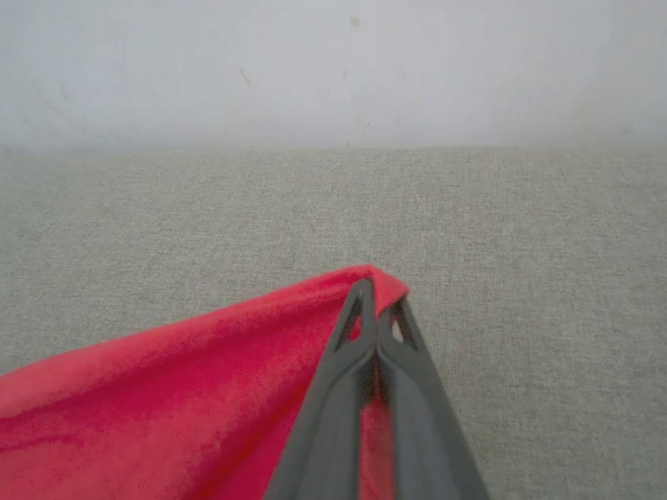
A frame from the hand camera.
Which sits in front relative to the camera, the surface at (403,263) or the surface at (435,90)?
The surface at (403,263)
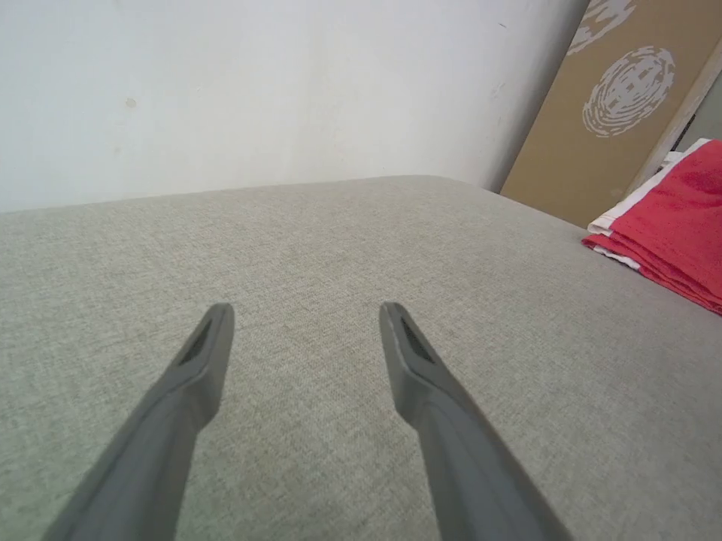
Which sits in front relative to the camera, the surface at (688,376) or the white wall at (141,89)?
The surface at (688,376)
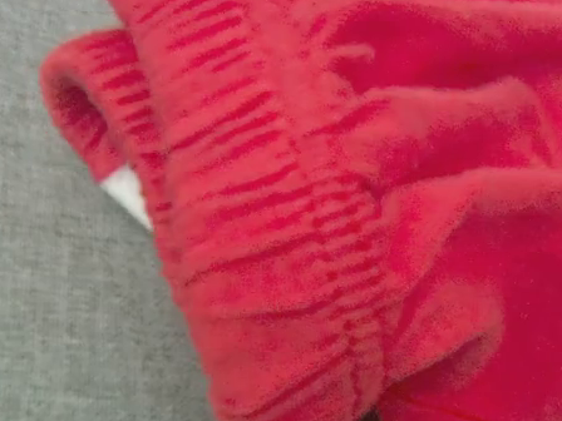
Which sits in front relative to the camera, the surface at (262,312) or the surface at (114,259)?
The surface at (262,312)
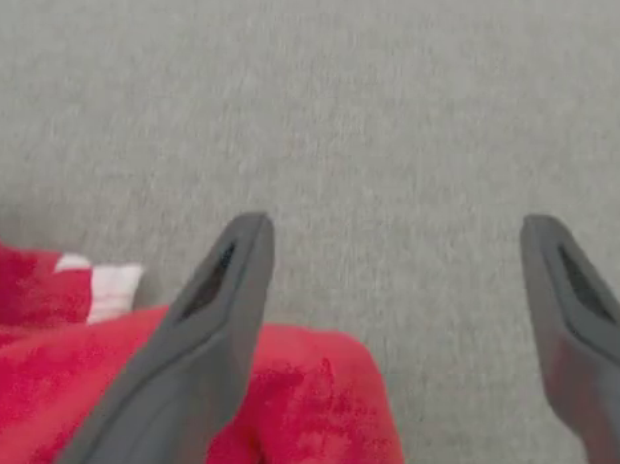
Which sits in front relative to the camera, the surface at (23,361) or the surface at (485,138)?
The surface at (23,361)
